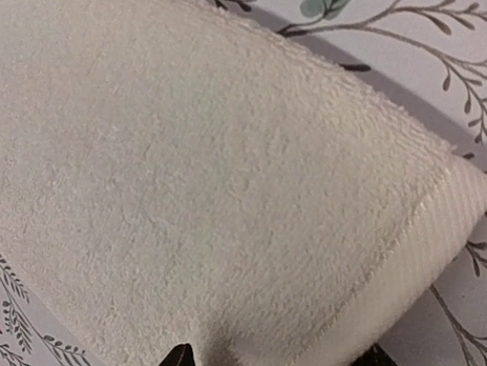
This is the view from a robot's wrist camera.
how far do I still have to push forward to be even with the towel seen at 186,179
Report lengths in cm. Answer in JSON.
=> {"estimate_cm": 2.4}
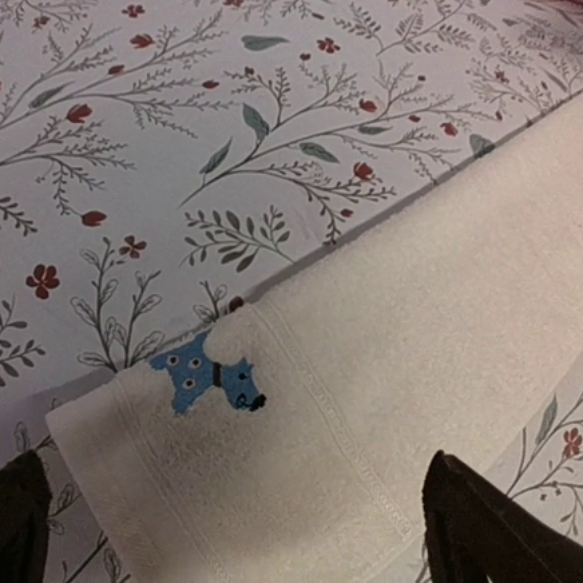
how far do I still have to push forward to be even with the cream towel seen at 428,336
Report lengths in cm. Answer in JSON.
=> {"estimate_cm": 10.0}
